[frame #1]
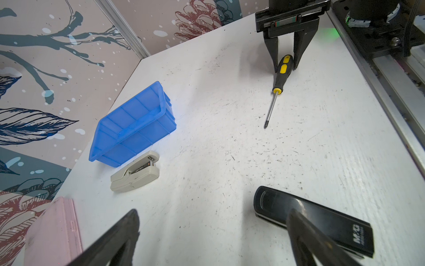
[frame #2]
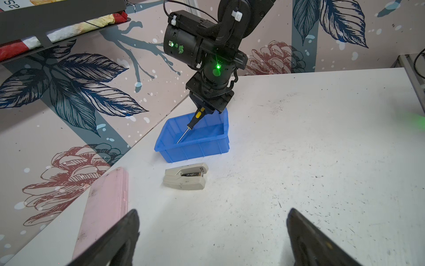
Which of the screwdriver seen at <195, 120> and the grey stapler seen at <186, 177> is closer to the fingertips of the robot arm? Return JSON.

{"result": "grey stapler"}

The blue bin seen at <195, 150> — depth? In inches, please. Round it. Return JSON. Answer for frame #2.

{"result_in": 15}

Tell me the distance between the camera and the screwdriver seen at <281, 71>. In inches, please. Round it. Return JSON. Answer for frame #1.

{"result_in": 11}

